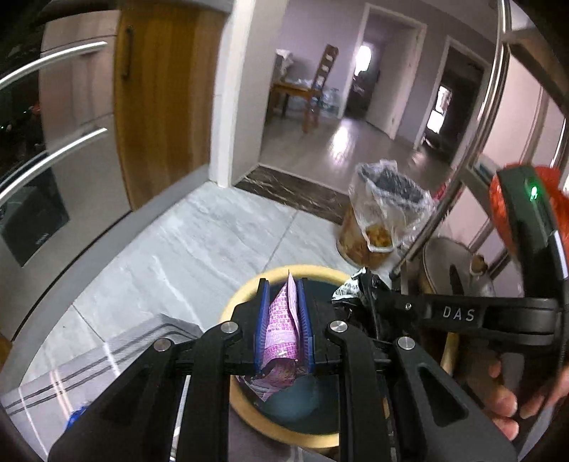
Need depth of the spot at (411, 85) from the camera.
Approximately 2.164 m

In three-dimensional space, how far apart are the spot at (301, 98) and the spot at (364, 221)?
Approximately 2.675 m

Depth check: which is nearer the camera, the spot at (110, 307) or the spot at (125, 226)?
The spot at (110, 307)

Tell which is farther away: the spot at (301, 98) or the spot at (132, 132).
The spot at (301, 98)

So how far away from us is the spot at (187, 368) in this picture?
Approximately 0.063 m

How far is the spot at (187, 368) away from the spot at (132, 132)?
Approximately 0.618 m

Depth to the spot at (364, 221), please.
Approximately 0.579 m

